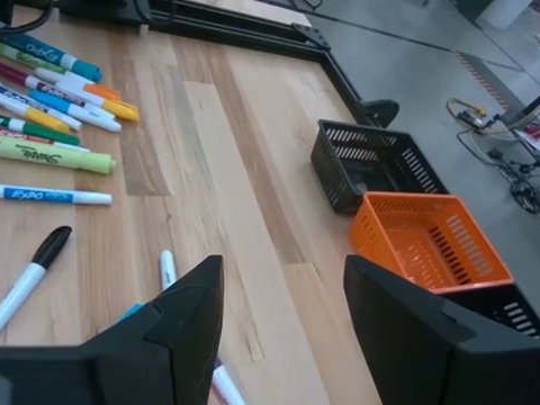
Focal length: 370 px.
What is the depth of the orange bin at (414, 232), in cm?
41.8
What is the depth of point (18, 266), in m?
0.262
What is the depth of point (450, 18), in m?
4.859
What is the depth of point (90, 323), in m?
0.257
